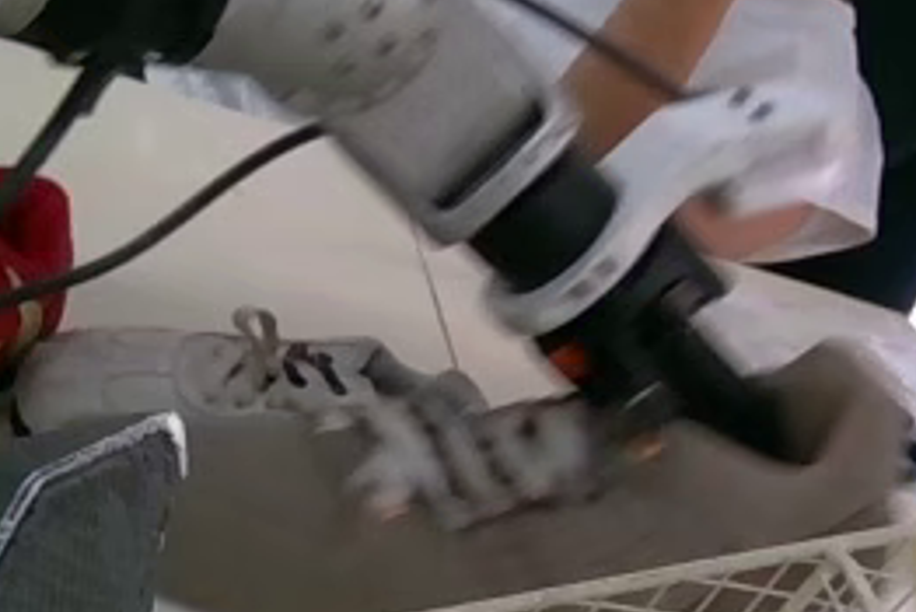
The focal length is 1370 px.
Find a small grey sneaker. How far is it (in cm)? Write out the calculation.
Pixel: (117, 368)
Edges: (19, 378), (389, 354)
Span in pixels = sqrt((389 - 19)^2 + (378 - 354)^2) = 371 px
Actual span ≈ 12.2 cm
Distance = focal length * actual span / span in pixels = 1370 * 12.2 / 371 = 45.1 cm
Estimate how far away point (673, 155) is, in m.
0.403
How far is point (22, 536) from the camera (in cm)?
7.4
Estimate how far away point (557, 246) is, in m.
0.397
